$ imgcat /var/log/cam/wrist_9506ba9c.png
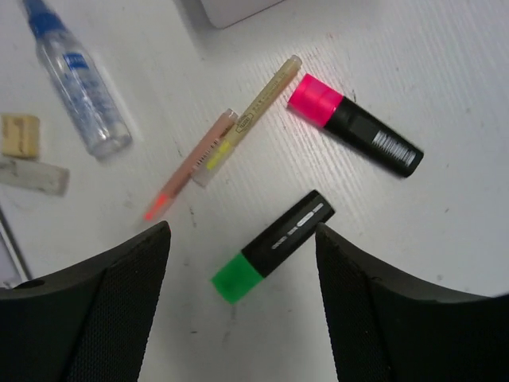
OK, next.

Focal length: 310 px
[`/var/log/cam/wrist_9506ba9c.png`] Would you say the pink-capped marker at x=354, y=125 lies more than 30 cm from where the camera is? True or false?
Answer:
false
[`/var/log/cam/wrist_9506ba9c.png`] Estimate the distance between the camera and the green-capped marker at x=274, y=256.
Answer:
about 22.9 cm
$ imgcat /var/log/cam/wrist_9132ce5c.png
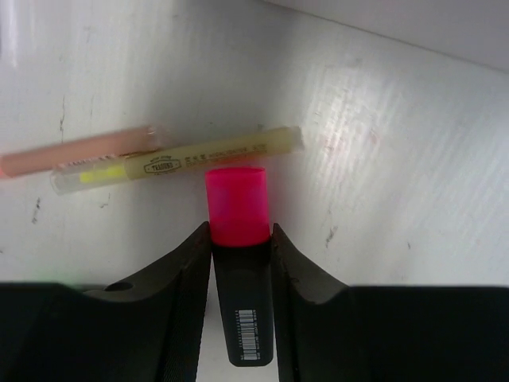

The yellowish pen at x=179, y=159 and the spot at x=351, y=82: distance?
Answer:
about 8.1 cm
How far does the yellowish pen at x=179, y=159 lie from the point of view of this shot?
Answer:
about 13.8 cm
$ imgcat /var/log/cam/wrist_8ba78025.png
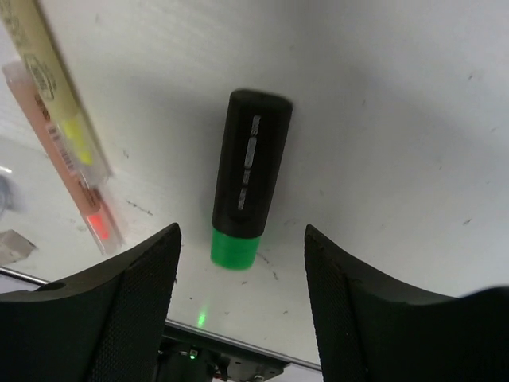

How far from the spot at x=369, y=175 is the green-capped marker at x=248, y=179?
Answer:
about 5.5 cm
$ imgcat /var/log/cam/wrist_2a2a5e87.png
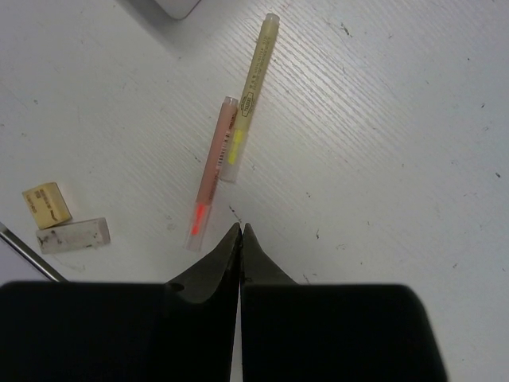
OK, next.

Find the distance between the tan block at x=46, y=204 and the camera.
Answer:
about 24.0 cm
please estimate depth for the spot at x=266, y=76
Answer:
about 22.6 cm
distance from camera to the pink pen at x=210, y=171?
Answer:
about 23.2 cm
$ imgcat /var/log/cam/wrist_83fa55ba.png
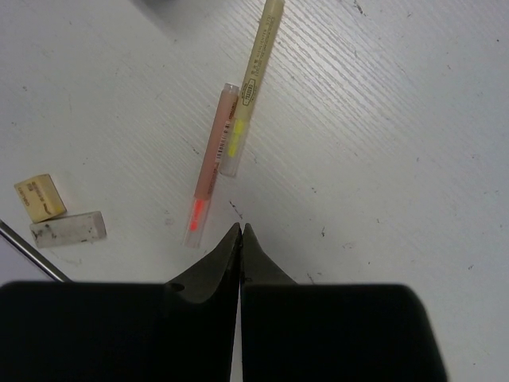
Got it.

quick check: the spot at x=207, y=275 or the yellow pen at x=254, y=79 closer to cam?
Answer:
the spot at x=207, y=275
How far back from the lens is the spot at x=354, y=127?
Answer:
about 21.0 cm
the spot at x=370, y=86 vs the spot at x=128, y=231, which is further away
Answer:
the spot at x=128, y=231
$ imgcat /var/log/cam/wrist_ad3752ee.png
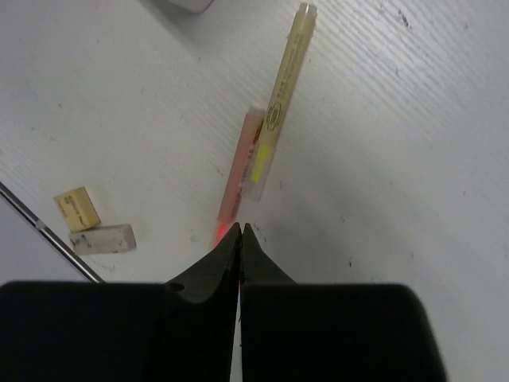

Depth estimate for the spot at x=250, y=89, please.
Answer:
about 19.6 cm
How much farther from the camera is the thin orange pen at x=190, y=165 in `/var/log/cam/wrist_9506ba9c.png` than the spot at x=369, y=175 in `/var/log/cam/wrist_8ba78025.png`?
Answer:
9.5 cm
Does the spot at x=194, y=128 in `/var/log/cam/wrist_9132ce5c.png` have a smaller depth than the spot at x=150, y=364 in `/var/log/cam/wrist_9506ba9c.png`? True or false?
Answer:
true
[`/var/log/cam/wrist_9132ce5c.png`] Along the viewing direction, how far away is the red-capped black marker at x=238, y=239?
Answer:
about 13.1 cm
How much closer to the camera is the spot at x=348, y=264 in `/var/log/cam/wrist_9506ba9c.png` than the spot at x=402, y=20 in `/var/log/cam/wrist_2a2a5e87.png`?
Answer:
11.3 cm
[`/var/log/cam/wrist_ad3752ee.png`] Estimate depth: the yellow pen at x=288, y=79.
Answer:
about 18.3 cm
